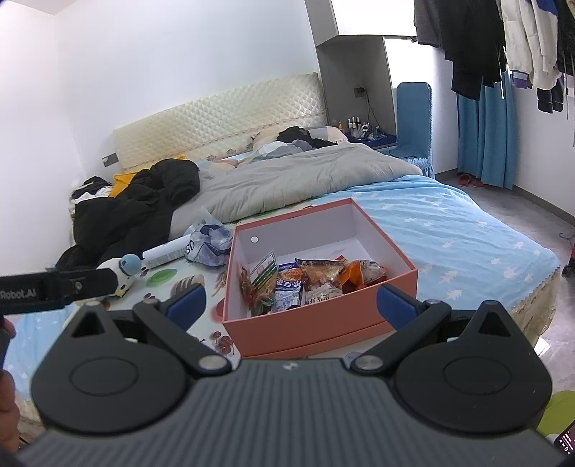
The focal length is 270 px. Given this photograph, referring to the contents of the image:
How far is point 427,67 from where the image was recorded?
1673mm

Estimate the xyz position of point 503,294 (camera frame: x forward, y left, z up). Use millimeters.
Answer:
(396, -429, -145)

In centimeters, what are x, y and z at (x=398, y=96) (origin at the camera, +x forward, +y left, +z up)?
(170.2, -79.3, 94.1)

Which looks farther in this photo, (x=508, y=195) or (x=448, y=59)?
(x=508, y=195)

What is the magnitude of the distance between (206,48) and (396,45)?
1.515 metres

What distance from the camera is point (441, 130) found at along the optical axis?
6.442 ft

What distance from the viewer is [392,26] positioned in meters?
1.467

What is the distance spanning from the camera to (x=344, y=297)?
35.0 centimetres

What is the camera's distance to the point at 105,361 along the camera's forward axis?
4.7 centimetres

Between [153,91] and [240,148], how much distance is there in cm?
94.0

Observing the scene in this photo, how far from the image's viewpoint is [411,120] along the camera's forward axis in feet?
5.463

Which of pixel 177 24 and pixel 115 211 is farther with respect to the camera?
pixel 177 24

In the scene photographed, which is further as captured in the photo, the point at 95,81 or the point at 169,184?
the point at 95,81

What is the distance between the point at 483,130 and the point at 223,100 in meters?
2.181

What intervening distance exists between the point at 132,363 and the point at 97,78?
8.771 feet

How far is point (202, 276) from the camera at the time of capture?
68.6cm

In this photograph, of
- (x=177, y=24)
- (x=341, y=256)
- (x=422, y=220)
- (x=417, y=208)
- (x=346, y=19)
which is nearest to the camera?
(x=341, y=256)

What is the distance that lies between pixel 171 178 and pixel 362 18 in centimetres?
166.1

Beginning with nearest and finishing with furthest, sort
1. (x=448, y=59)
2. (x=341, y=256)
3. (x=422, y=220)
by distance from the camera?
(x=341, y=256)
(x=422, y=220)
(x=448, y=59)

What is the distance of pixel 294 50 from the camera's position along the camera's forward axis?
75.32 inches

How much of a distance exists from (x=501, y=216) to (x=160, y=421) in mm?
2157

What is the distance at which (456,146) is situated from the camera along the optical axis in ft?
6.784

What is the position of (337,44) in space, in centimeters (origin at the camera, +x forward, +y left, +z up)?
(177.9, -37.6, 144.8)
